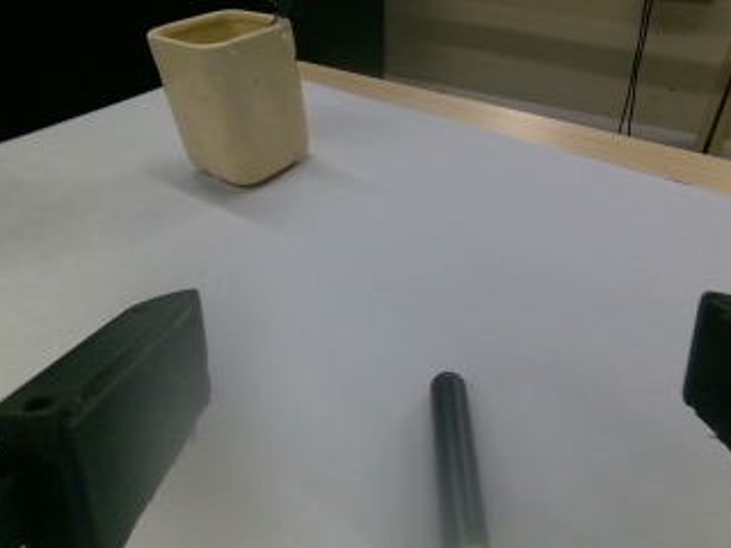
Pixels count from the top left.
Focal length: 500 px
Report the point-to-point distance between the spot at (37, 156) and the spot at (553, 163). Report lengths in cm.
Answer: roughly 45.7 centimetres
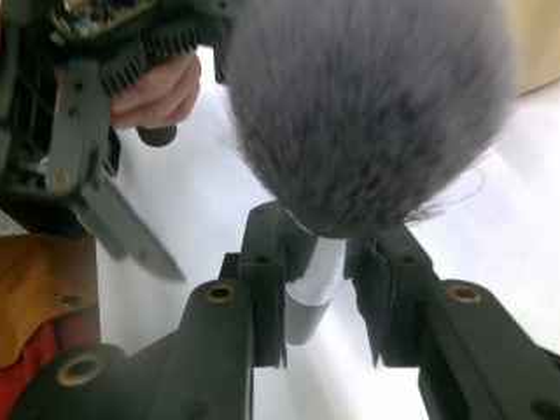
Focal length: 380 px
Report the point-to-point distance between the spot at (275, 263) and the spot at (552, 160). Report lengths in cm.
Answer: roughly 23.6 centimetres
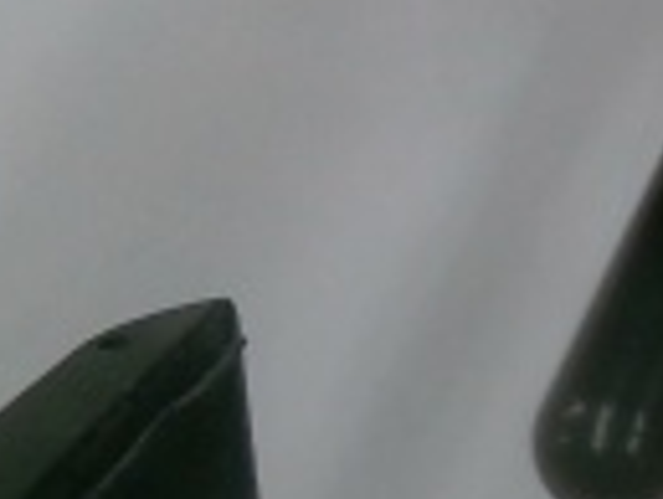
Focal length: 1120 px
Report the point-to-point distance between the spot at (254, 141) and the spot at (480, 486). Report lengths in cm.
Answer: roughly 9.2 centimetres
